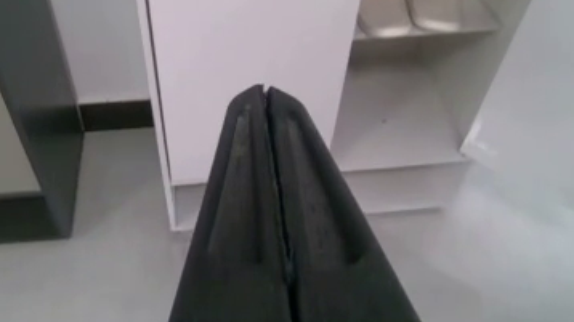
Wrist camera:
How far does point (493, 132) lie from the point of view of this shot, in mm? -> 828
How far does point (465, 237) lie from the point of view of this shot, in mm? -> 965
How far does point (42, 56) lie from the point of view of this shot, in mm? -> 757
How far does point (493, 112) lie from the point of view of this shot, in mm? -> 807
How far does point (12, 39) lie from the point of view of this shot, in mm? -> 627
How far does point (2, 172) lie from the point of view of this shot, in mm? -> 712
